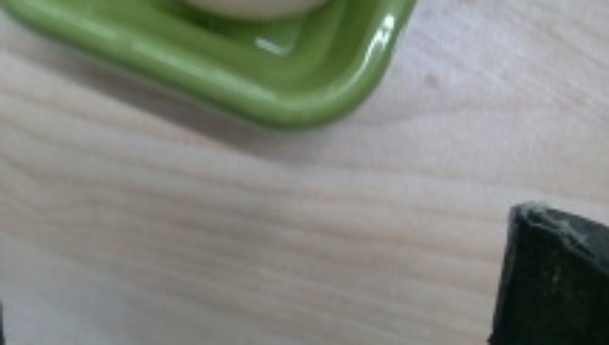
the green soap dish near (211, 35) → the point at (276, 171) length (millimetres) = 41
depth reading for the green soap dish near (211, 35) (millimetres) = 152
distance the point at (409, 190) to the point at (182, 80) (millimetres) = 75
